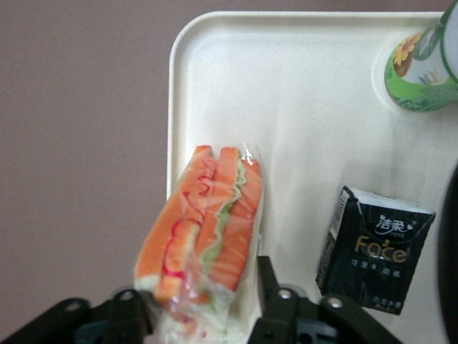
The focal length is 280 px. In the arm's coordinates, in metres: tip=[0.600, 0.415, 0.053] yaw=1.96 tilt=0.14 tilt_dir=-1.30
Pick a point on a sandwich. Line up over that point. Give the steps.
Sandwich: at (207, 222)
Going straight down, the gripper lands at: (214, 267)
Error right in the image ~ 0.000 m
Error up in the image ~ 0.030 m
Image right, in the arm's axes = (cos(yaw), sin(yaw)) = (cos(1.96), sin(1.96)) = (-0.379, 0.925)
Image up, in the arm's axes = (-sin(yaw), cos(yaw)) = (-0.925, -0.379)
Move = error right * image right + error up * image up = 0.000 * (-0.379, 0.925) + 0.030 * (-0.925, -0.379) = (-0.028, -0.011) m
Target = tip + move = (0.600, 0.415) + (-0.028, -0.011) = (0.572, 0.404) m
Length of the move = sqrt((-0.028)**2 + (-0.011)**2) = 0.030 m
Lined up before moving (within 0.02 m)? 0.030 >= 0.02, so no
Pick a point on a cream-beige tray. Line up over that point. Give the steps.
Cream-beige tray: at (301, 108)
Going straight down, the gripper lands at: (214, 267)
Error right in the image ~ 0.053 m
Error up in the image ~ 0.092 m
Image right, in the arm's axes = (cos(yaw), sin(yaw)) = (cos(1.96), sin(1.96)) = (-0.379, 0.925)
Image up, in the arm's axes = (-sin(yaw), cos(yaw)) = (-0.925, -0.379)
Move = error right * image right + error up * image up = 0.053 * (-0.379, 0.925) + 0.092 * (-0.925, -0.379) = (-0.105, 0.014) m
Target = tip + move = (0.600, 0.415) + (-0.105, 0.014) = (0.495, 0.429) m
Length of the move = sqrt((-0.105)**2 + 0.014**2) = 0.106 m
Lined up before moving (within 0.02 m)? 0.106 >= 0.02, so no
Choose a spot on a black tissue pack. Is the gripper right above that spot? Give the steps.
Black tissue pack: at (376, 247)
Going straight down, the gripper lands at: (214, 267)
Error right in the image ~ 0.096 m
Error up in the image ~ 0.003 m
Image right, in the arm's axes = (cos(yaw), sin(yaw)) = (cos(1.96), sin(1.96)) = (-0.379, 0.925)
Image up, in the arm's axes = (-sin(yaw), cos(yaw)) = (-0.925, -0.379)
Move = error right * image right + error up * image up = 0.096 * (-0.379, 0.925) + 0.003 * (-0.925, -0.379) = (-0.039, 0.088) m
Target = tip + move = (0.600, 0.415) + (-0.039, 0.088) = (0.561, 0.503) m
Length of the move = sqrt((-0.039)**2 + 0.088**2) = 0.096 m
Lined up (within 0.02 m)? 0.096 >= 0.02, so no
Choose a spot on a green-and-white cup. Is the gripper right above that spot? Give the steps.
Green-and-white cup: at (422, 68)
Going straight down, the gripper lands at: (214, 267)
Error right in the image ~ 0.110 m
Error up in the image ~ 0.106 m
Image right, in the arm's axes = (cos(yaw), sin(yaw)) = (cos(1.96), sin(1.96)) = (-0.379, 0.925)
Image up, in the arm's axes = (-sin(yaw), cos(yaw)) = (-0.925, -0.379)
Move = error right * image right + error up * image up = 0.110 * (-0.379, 0.925) + 0.106 * (-0.925, -0.379) = (-0.140, 0.062) m
Target = tip + move = (0.600, 0.415) + (-0.140, 0.062) = (0.460, 0.477) m
Length of the move = sqrt((-0.140)**2 + 0.062**2) = 0.153 m
Lined up (within 0.02 m)? 0.153 >= 0.02, so no
